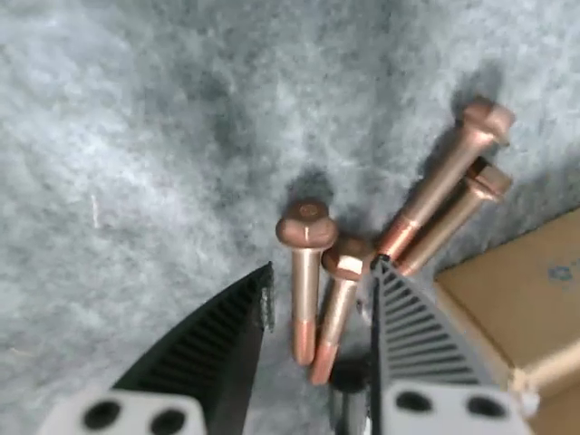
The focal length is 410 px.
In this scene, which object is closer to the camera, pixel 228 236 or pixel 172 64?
pixel 172 64

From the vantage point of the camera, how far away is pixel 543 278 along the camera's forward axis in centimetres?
15.6

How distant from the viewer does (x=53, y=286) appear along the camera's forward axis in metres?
0.124

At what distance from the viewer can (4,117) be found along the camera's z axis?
0.100m

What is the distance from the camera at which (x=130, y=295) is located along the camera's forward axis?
0.133 metres

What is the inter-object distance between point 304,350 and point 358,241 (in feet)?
0.165

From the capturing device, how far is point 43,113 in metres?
0.102

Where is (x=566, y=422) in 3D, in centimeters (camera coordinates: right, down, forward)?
(16.5, 12.2, 24.2)

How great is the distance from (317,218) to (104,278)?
0.226 feet

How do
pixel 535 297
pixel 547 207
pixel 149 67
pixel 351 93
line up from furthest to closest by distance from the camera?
1. pixel 547 207
2. pixel 535 297
3. pixel 351 93
4. pixel 149 67

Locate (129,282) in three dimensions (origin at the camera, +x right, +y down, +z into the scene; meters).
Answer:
(-0.051, 0.021, 0.131)

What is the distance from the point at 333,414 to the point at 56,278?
12.7 centimetres

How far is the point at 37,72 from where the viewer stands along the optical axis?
0.319 feet

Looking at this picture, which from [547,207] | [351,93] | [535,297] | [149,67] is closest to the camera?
[149,67]

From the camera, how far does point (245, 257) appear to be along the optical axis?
0.140 metres

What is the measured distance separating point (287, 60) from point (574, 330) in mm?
127

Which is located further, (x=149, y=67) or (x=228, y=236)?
(x=228, y=236)

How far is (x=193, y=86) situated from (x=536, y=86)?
0.389ft

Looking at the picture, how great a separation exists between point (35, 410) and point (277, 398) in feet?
0.302

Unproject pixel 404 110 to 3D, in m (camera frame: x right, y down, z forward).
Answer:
(0.037, -0.035, 0.133)

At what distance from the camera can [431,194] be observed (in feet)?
0.465

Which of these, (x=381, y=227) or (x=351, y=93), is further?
(x=381, y=227)

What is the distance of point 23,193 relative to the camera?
0.358 ft
